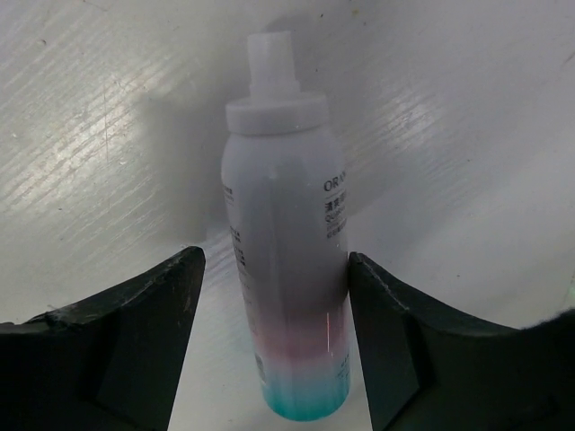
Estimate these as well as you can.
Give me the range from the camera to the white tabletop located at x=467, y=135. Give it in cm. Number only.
15.8
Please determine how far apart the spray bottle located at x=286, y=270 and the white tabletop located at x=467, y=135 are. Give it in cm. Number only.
10.5
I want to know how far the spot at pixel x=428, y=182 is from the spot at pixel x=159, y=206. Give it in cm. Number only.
12.1
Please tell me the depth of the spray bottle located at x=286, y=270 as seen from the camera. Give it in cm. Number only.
12.1
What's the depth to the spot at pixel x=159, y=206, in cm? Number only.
14.8
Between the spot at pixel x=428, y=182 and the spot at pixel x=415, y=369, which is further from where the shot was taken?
spot at pixel x=428, y=182
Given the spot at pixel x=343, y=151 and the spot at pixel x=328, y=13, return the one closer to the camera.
spot at pixel x=328, y=13
